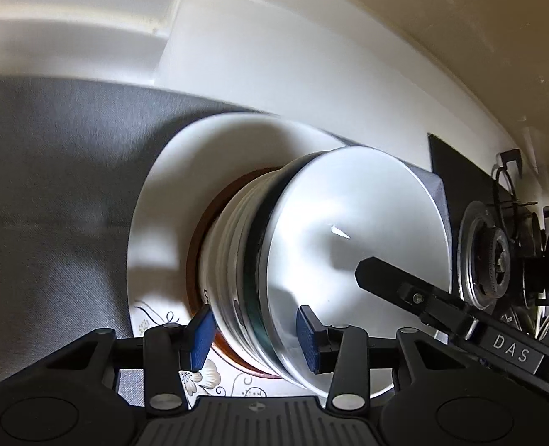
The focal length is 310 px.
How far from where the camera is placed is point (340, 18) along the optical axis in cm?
31.3

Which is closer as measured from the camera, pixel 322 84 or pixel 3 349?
pixel 3 349

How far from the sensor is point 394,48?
35.3cm

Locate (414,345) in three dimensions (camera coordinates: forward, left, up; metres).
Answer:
(0.086, -0.044, -0.038)

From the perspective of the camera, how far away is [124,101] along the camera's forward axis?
0.632 feet

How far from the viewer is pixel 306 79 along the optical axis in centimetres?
29.8

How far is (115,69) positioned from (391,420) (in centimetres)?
25.1

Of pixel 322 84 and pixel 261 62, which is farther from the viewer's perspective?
pixel 322 84

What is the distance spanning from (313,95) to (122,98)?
185 millimetres

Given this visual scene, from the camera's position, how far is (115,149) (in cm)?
18.9

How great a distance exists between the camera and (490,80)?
37.9 cm

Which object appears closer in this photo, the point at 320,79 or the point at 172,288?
the point at 172,288

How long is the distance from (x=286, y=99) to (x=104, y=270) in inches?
8.43

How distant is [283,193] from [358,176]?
0.05 meters

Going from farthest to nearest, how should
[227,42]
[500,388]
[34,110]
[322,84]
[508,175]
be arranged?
[508,175] → [322,84] → [227,42] → [34,110] → [500,388]

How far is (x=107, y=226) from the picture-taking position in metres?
0.18

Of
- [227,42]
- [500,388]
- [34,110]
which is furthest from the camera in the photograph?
[227,42]

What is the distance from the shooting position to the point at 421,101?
1.368 feet

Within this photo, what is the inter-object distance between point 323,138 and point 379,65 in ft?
0.73

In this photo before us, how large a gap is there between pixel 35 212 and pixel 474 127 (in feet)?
2.18

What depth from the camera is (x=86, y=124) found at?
0.584ft

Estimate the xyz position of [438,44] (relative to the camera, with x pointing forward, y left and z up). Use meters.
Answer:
(0.337, -0.227, 0.248)

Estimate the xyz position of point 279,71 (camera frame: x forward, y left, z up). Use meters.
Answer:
(0.282, -0.006, 0.149)
